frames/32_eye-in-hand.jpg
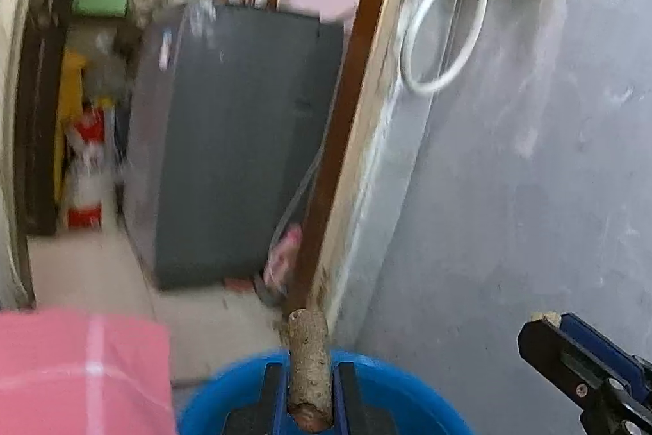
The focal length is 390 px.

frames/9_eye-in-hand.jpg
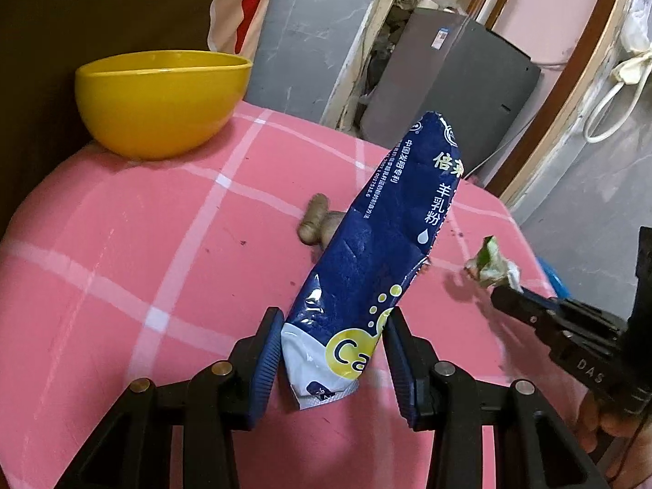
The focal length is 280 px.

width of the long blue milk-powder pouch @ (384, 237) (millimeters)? 41
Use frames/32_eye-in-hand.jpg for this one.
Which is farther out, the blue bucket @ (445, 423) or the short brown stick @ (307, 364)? blue bucket
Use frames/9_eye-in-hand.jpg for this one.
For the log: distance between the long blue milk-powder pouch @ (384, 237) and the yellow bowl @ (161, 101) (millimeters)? 139
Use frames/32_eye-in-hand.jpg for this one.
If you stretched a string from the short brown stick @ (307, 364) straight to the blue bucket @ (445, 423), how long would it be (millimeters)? 299
